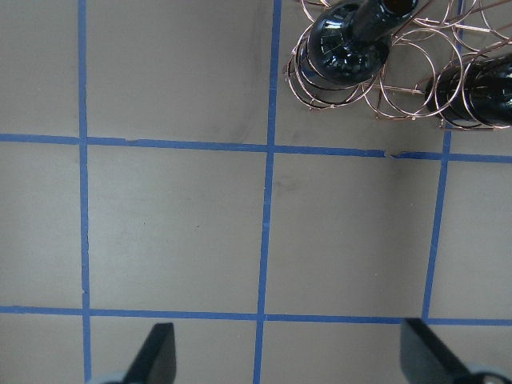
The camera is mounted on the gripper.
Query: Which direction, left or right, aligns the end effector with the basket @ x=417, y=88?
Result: right
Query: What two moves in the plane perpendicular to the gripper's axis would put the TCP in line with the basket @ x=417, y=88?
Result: right by 19.5 centimetres, then up by 16.3 centimetres
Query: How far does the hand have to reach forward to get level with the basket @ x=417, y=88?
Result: roughly 33.7 centimetres
